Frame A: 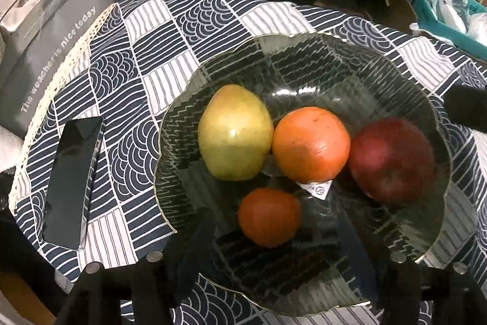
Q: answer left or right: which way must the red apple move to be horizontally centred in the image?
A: left
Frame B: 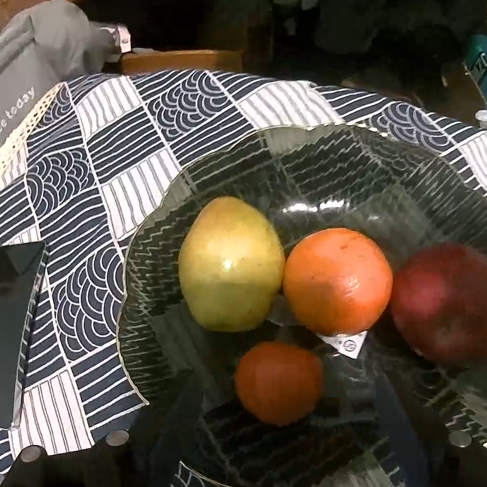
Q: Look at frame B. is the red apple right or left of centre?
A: right
